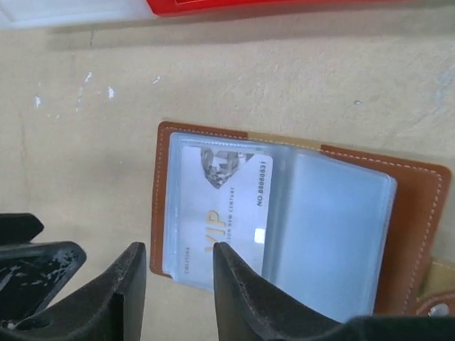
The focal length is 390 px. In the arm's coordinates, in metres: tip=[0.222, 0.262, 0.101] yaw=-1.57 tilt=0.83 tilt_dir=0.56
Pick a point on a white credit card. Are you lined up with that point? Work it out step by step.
White credit card: pixel (224, 172)
Where the gripper would land if lowered straight down: (252, 210)
Error right in the image ≈ -0.017 m
Error up in the image ≈ 0.020 m
Image right, in the arm's axes = (cos(yaw), sin(yaw)) = (cos(-1.57), sin(-1.57)) = (0.001, -1.000)
Image up, in the arm's axes = (-sin(yaw), cos(yaw)) = (1.000, 0.001)
Move = error right × image right + error up × image up = -0.017 × (0.001, -1.000) + 0.020 × (1.000, 0.001) = (0.020, 0.017) m
Goal = tip + move = (0.222, 0.262) + (0.020, 0.017) = (0.242, 0.279) m
Distance to move = √(0.020² + 0.017²) = 0.026 m
Lined up (within 0.02 m)? 0.026 ≥ 0.02, so no
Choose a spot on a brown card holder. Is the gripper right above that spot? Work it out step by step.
Brown card holder: pixel (425, 284)
Where the gripper would land if lowered straight down: (252, 210)
Error right in the image ≈ 0.086 m
Error up in the image ≈ -0.028 m
Image right, in the arm's axes = (cos(yaw), sin(yaw)) = (cos(-1.57), sin(-1.57)) = (0.001, -1.000)
Image up, in the arm's axes = (-sin(yaw), cos(yaw)) = (1.000, 0.001)
Move = error right × image right + error up × image up = 0.086 × (0.001, -1.000) + (-0.028) × (1.000, 0.001) = (-0.028, -0.086) m
Goal = tip + move = (0.222, 0.262) + (-0.028, -0.086) = (0.194, 0.176) m
Distance to move = √((-0.028)² + (-0.086)²) = 0.090 m
Lined up (within 0.02 m)? 0.090 ≥ 0.02, so no
